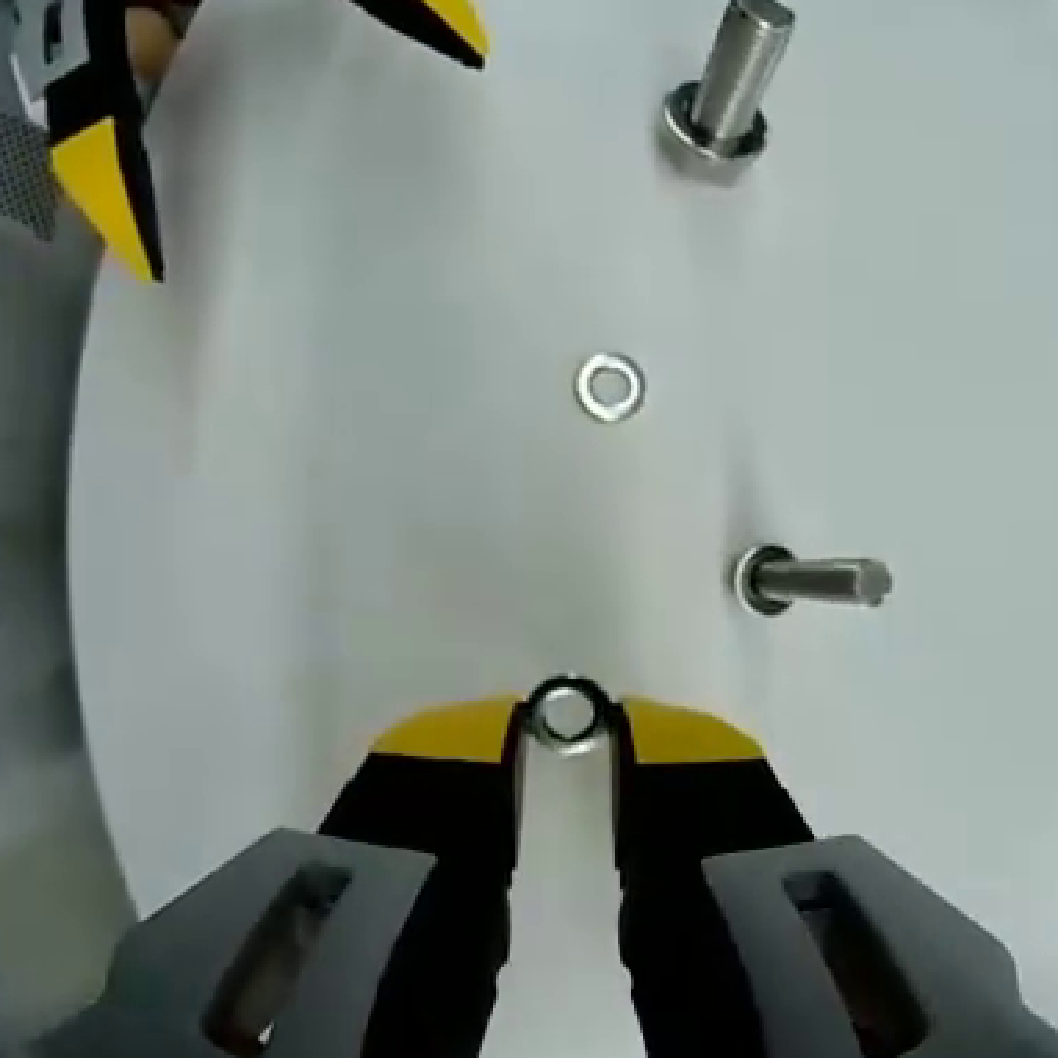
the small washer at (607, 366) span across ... 0.019 m
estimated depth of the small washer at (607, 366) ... 0.163 m
